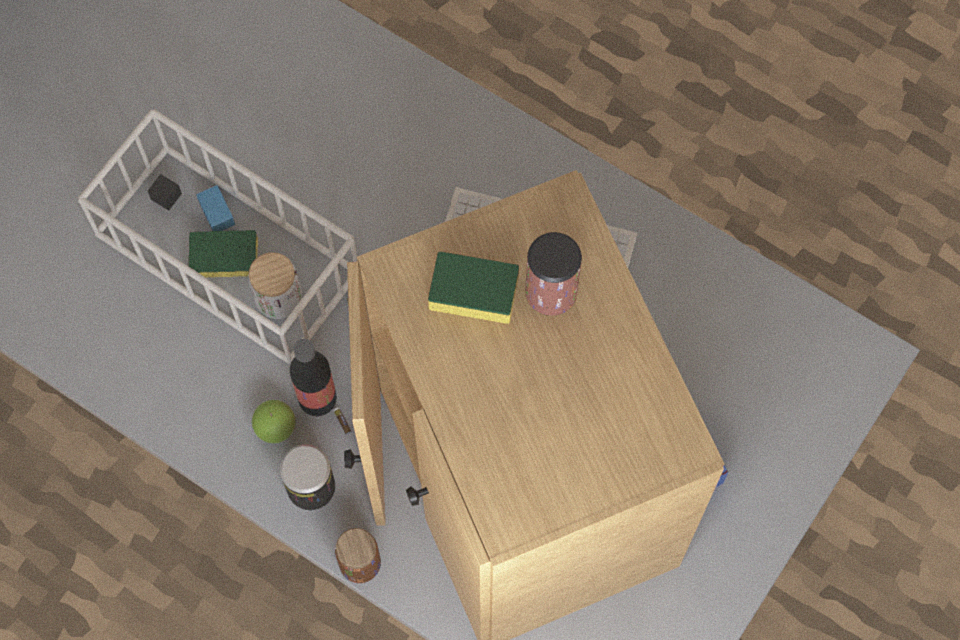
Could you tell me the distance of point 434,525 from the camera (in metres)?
2.67

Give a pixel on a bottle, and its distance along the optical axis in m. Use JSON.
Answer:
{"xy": [312, 379], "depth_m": 2.707}

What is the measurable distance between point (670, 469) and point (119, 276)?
3.540 ft

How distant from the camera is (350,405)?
285.8cm

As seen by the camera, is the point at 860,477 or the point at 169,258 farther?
the point at 860,477

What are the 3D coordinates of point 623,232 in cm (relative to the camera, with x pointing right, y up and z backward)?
(22.8, 13.9, -294.2)

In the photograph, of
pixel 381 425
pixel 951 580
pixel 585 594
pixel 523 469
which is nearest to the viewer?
pixel 523 469

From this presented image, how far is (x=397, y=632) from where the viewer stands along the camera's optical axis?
356.1 cm

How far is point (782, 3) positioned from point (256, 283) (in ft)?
5.58

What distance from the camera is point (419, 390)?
2.29 meters

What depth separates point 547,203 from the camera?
238.2cm

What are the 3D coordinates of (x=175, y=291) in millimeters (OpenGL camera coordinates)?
(-482, 45, -2924)

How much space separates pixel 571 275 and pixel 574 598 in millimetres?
621

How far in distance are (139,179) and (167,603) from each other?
985 millimetres

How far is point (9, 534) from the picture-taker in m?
3.63

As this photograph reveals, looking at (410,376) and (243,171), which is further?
(243,171)

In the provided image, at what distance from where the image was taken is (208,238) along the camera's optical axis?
2.92 metres

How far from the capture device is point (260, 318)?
2.75 metres
